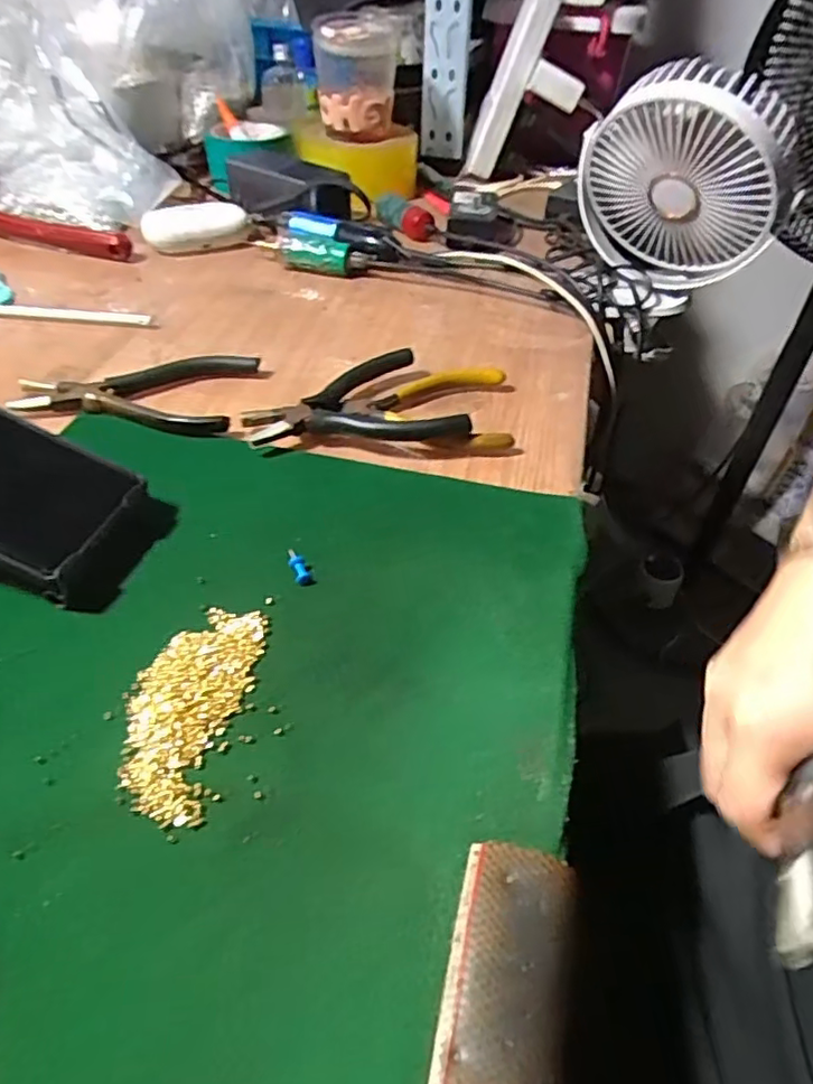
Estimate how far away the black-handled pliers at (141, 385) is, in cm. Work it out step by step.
Opposite edges: (7, 406), (259, 360)
Actual span across the line of sight ≈ 16.0 cm
Span in pixels = √((259 - 7)² + (406 - 360)²) = 256 px
Focal length ≈ 660 px
Depth = focal length × actual span / span in pixels = 660 × 16.0 / 256 = 41.2 cm
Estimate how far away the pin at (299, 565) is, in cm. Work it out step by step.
Opposite edges: (292, 549), (307, 586)
Actual span across the line of sight ≈ 1.9 cm
Span in pixels = √((307 - 292)² + (586 - 549)²) = 40 px
Depth = focal length × actual span / span in pixels = 660 × 1.9 / 40 = 31.4 cm
